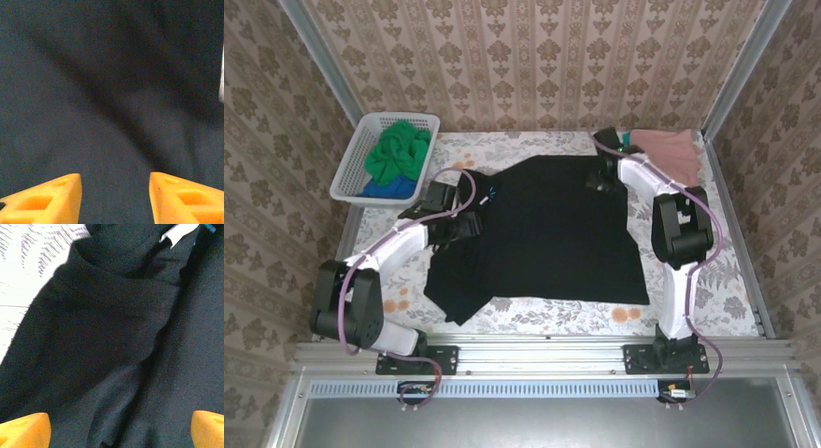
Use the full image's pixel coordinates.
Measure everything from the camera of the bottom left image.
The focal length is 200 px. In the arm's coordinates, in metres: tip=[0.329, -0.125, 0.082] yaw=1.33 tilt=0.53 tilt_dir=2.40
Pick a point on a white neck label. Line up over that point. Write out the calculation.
White neck label: pixel (177, 232)
Where the gripper would land: (99, 394)
Gap right in the image ≈ 0.056 m
Gap up in the image ≈ 0.120 m
Image right, in the arm's axes = (cos(yaw), sin(yaw)) = (cos(1.33), sin(1.33)) = (0.238, 0.971)
Image up, in the arm's axes = (-sin(yaw), cos(yaw)) = (-0.971, 0.238)
Move = gap right × image right + gap up × image up = 0.056 × (0.238, 0.971) + 0.120 × (-0.971, 0.238) = (-0.103, 0.083) m
New position = tip + move = (0.329, -0.125) + (-0.103, 0.083) = (0.226, -0.042) m
Length of the move = √((-0.103)² + 0.083²) = 0.132 m
Lined up to begin with (within 0.02 m)? 0.132 ≥ 0.02, so no
